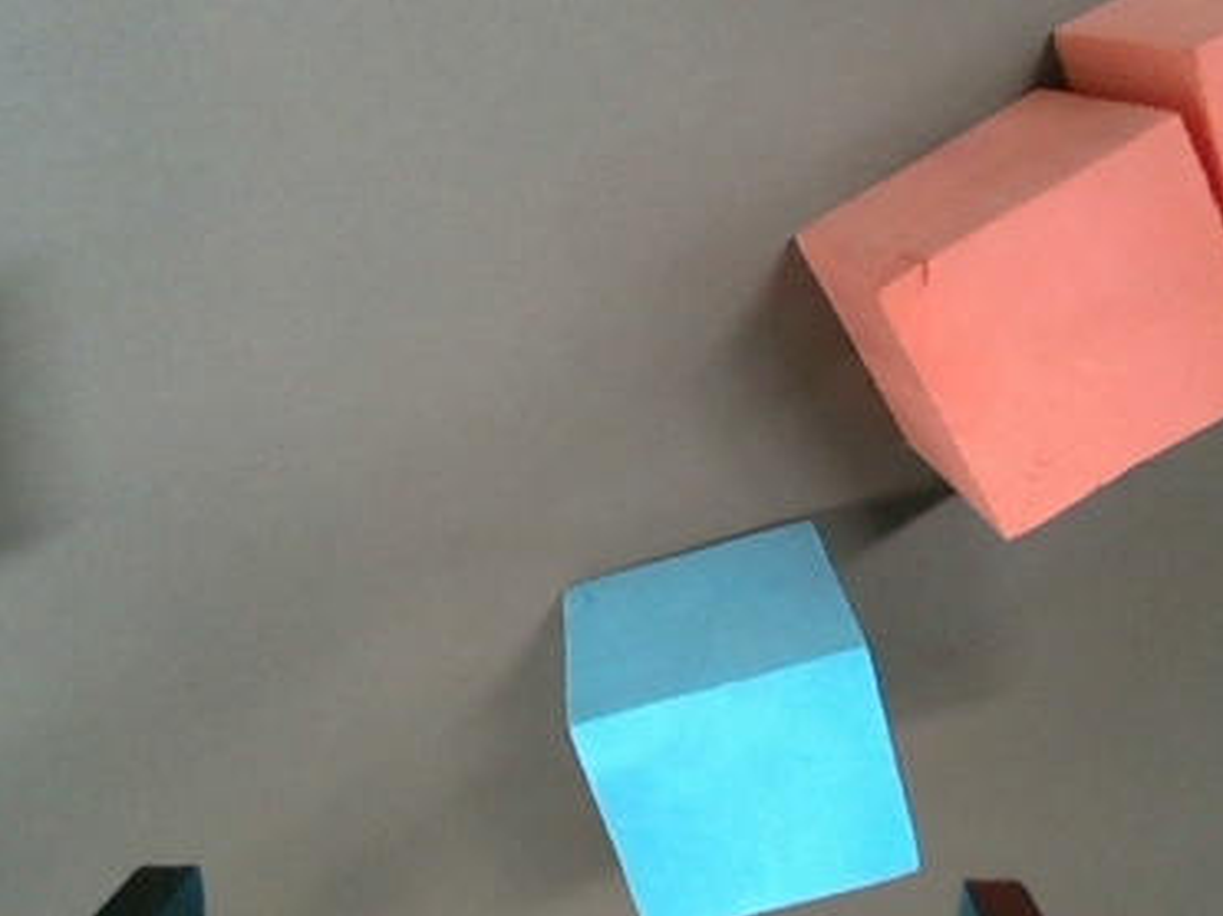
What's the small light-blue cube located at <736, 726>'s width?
6.0 centimetres
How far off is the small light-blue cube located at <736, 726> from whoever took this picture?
25.2 centimetres
